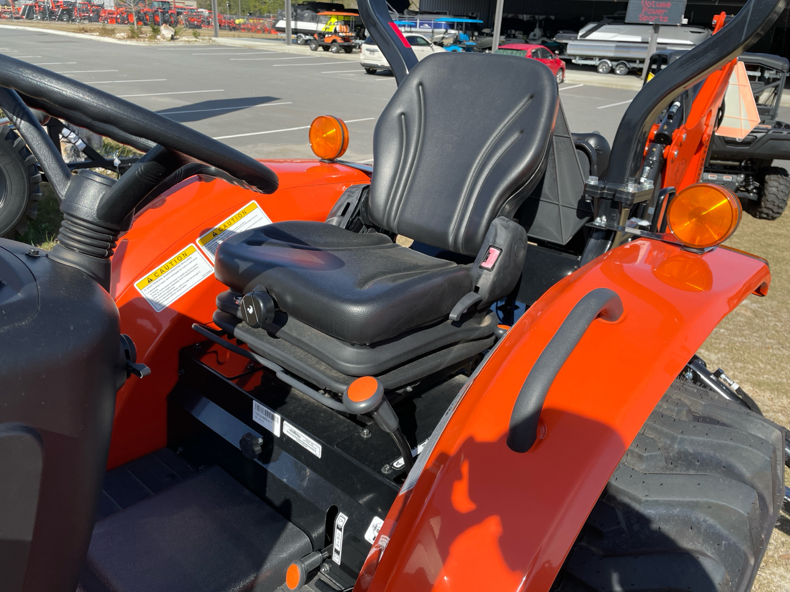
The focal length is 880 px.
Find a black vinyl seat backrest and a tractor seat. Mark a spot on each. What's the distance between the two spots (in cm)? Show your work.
Black vinyl seat backrest: pixel (461, 147), depth ≈ 173.2 cm
Tractor seat: pixel (421, 202), depth ≈ 175.7 cm
Difference across the image ≈ 13.1 cm
Depth difference = 175.7 − 173.2 = 2.5 cm
Distance = √(difference across the image² + depth difference²) = √(13.1² + 2.5²) = 13.3 cm
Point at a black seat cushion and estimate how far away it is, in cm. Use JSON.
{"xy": [343, 279], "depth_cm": 144.9}
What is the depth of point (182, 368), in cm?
163.9
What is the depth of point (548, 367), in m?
1.07
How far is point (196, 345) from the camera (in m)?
1.66
